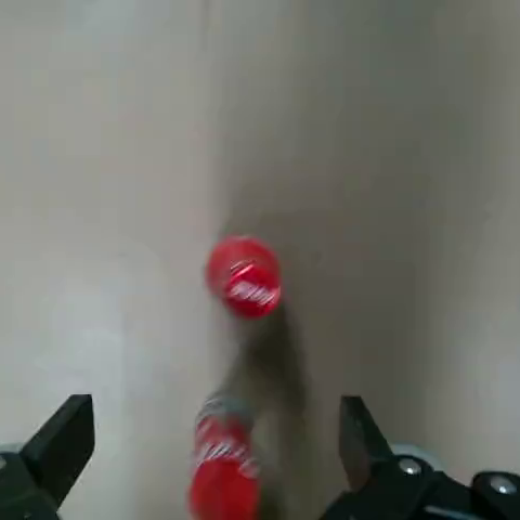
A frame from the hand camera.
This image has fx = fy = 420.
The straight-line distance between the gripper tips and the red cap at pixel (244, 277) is 7.3 centimeters.
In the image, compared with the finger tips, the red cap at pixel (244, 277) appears higher.
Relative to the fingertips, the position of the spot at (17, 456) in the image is lower.
